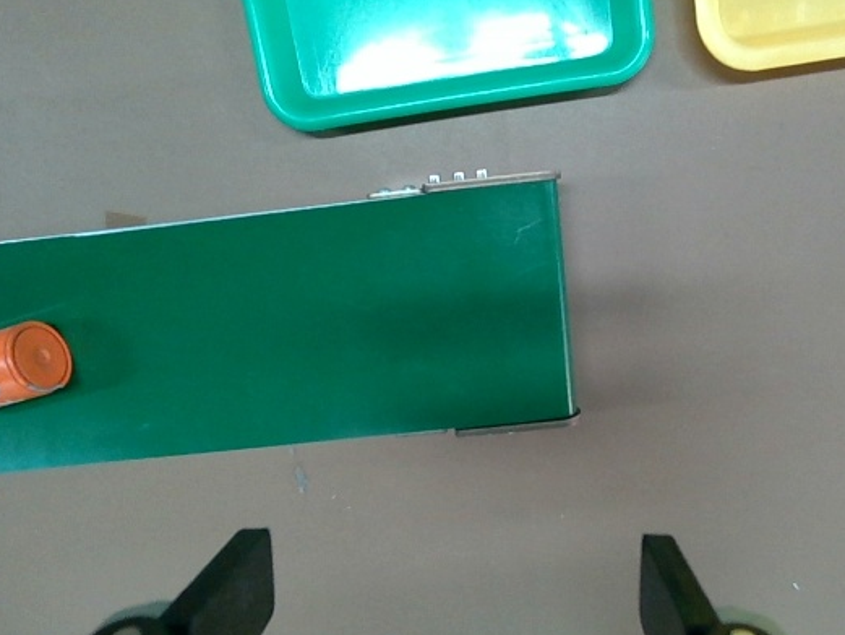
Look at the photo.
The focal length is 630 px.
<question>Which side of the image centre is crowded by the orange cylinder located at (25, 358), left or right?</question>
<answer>left</answer>
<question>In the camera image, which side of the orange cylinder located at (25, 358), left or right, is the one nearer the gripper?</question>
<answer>right</answer>
